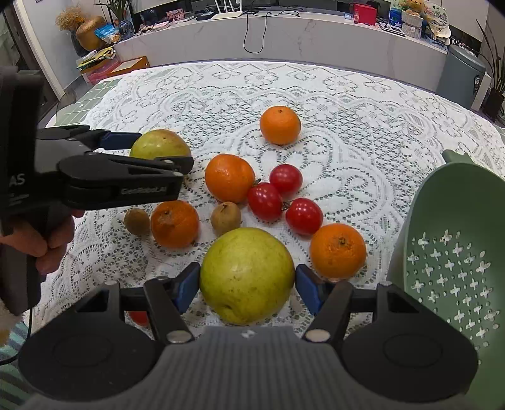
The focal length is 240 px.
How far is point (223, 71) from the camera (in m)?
0.393
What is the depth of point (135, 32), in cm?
137.0
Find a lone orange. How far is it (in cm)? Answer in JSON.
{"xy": [280, 125], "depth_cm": 23.8}
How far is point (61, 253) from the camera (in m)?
0.147
